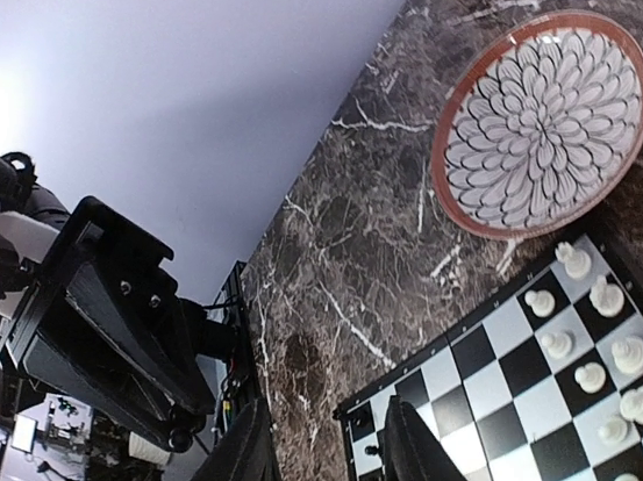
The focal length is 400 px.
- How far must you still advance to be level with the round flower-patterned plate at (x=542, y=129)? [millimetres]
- 228 mm
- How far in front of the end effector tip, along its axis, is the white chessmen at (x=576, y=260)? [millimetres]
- 119 mm
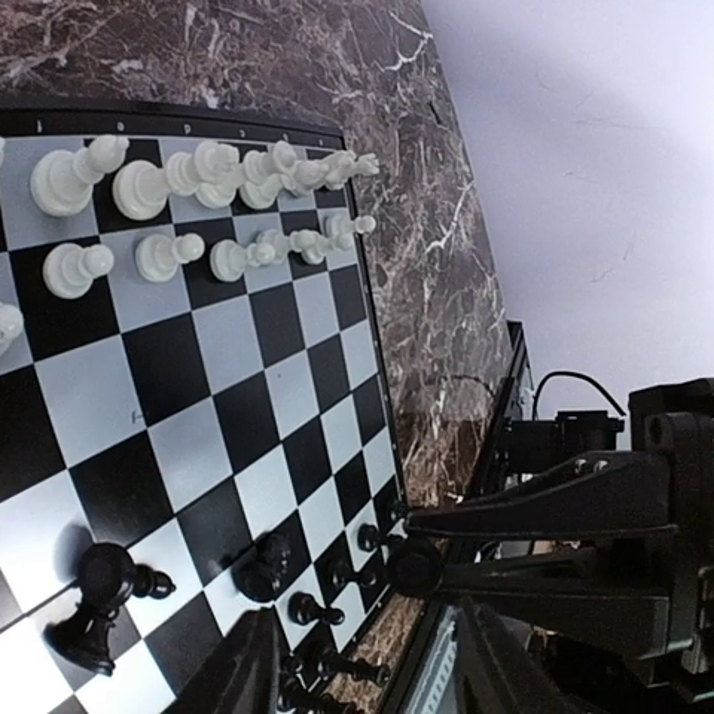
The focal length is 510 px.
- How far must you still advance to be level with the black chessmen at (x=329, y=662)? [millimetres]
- 76 mm
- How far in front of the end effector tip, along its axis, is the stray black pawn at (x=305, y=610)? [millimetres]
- 83 mm
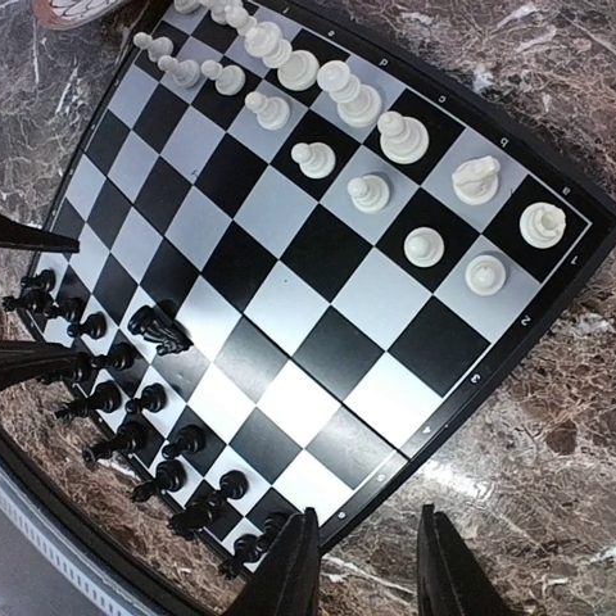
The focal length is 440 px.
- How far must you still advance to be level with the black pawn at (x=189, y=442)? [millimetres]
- 100 mm
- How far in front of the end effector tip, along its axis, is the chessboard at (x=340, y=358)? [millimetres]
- 103 mm
